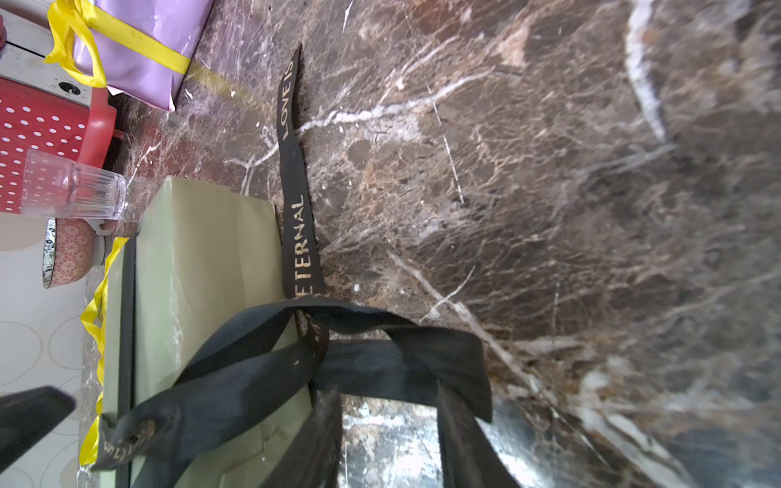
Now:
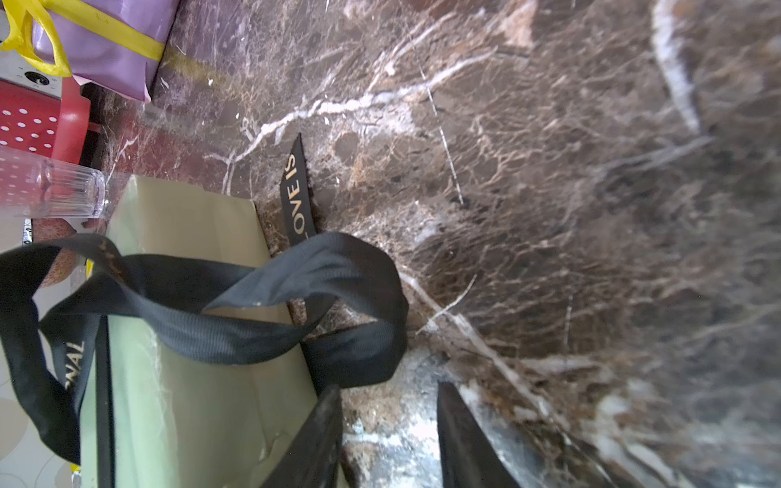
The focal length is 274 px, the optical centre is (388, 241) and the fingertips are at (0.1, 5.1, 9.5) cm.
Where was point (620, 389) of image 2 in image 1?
[601, 365]
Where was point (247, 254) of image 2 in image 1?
[263, 253]
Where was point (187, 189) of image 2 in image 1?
[215, 189]
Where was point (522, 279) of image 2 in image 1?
[515, 270]
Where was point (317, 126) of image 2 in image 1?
[332, 134]
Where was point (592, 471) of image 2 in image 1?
[577, 441]
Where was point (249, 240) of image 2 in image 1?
[266, 239]
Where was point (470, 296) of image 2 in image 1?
[469, 286]
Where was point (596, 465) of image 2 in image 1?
[581, 435]
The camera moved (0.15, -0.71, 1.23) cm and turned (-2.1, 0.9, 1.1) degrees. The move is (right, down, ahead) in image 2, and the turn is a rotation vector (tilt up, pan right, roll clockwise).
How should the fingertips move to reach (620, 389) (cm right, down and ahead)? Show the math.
Same point in image 1: (601, 365)
Lens distortion: small
Without the rotation = (601, 365) rotated by (2.1, -0.9, -1.1) degrees = (593, 348)
Parallax in y = 348 − 389 = -41 px
Pixels from centre = 348 − 241 = 107 px
Depth = (focal length × move down − pixels from centre × move ahead) ÷ parallax = (274 × (-0.71) − 107 × 1.23) ÷ (-41) = (-194.54 − 131.61) ÷ (-41) = -326.15 ÷ (-41) = 8.0 cm
Right of the camera ≈ 6.8 cm
Down from the camera ≈ 4.0 cm
Offset = (right, down, depth) − fingertips = (6.8, 4.0, 8.0) − (0.1, 5.1, 9.5) = (6.7, -1.1, -1.5) cm
Between the fingers? no
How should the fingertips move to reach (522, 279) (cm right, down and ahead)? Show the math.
Same point in image 1: (515, 270)
Lens distortion: small
Without the rotation = (515, 270) rotated by (2.1, -0.9, -1.1) degrees = (510, 257)
Parallax in y = 257 − 279 = -22 px
Pixels from centre = 257 − 241 = 16 px
Depth = (focal length × move down − pixels from centre × move ahead) ÷ parallax = (274 × (-0.71) − 16 × 1.23) ÷ (-22) = (-194.54 − 19.68) ÷ (-22) = -214.22 ÷ (-22) = 9.7 cm
Right of the camera = (x − centre x) × depth ÷ focal length = (522 − 388) × 9.7 ÷ 274 = 4.7 cm
Down from the camera = (y − centre y) × depth ÷ focal length = (279 − 241) × 9.7 ÷ 274 = 1.3 cm
Offset = (right, down, depth) − fingertips = (4.7, 1.3, 9.7) − (0.1, 5.1, 9.5) = (4.6, -3.8, 0.2) cm
Between the fingers? no
